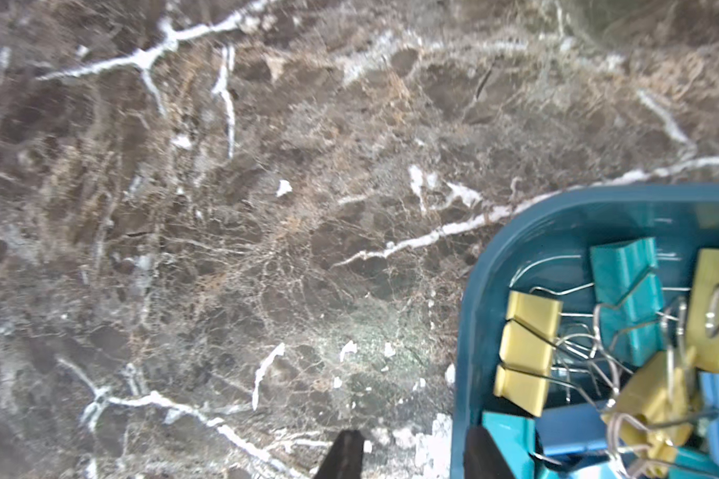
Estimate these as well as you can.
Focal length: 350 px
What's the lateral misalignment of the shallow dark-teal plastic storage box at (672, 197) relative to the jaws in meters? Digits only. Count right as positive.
+0.088
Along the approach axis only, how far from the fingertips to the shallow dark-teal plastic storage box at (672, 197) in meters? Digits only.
0.052
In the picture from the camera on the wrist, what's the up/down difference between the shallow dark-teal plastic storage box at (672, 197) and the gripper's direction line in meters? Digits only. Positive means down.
-0.050
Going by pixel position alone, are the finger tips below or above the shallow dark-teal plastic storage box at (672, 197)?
below
